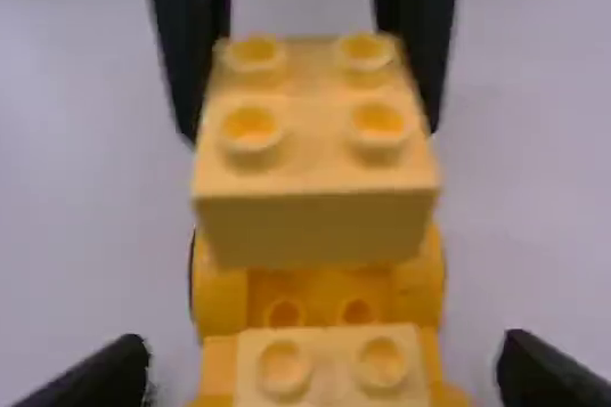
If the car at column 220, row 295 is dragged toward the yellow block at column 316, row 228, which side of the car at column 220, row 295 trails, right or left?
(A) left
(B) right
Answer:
(A) left
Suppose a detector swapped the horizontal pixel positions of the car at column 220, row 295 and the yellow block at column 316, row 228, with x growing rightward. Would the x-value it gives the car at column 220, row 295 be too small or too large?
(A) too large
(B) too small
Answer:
(A) too large
